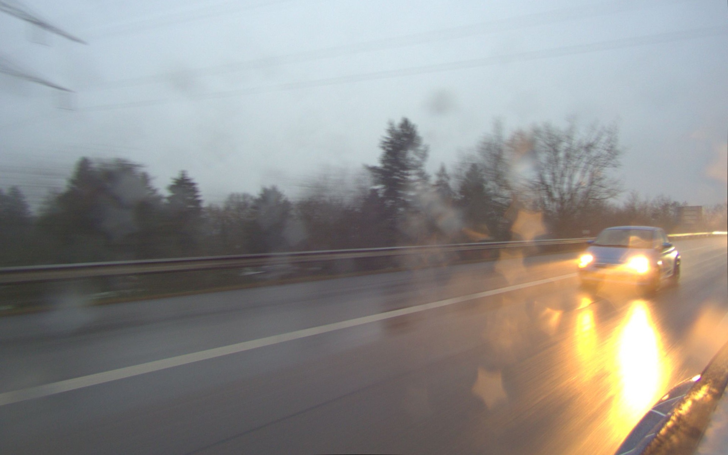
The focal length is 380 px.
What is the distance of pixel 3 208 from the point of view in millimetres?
8631

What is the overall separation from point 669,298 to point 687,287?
2142 mm

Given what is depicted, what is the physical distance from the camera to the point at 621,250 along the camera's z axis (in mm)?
8967

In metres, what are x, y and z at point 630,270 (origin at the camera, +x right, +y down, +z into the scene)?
(6.26, 1.06, 8.67)

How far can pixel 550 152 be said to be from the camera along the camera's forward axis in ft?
116

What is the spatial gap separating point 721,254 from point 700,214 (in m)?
50.6

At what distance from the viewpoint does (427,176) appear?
5418 centimetres

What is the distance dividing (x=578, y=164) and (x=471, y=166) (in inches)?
399

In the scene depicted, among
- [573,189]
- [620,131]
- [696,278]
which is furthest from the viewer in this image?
[573,189]

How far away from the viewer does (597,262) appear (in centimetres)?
923

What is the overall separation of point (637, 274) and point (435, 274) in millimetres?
4884

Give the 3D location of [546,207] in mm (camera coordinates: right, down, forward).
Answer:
(16550, -1308, 33289)

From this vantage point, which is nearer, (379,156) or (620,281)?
(620,281)

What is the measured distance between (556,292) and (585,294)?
61cm

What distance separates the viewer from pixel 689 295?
7.98 metres

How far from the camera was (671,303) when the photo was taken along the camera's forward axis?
23.6 ft

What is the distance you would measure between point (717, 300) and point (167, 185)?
86.5 metres

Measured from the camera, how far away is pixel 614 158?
3572cm

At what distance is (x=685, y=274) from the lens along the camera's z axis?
10.2m

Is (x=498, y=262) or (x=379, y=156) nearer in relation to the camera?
(x=498, y=262)

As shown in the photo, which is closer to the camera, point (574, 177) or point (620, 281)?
point (620, 281)

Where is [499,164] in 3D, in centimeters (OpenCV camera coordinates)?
(1068, -431, 2858)

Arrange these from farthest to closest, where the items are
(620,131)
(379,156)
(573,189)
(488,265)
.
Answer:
1. (379,156)
2. (573,189)
3. (620,131)
4. (488,265)
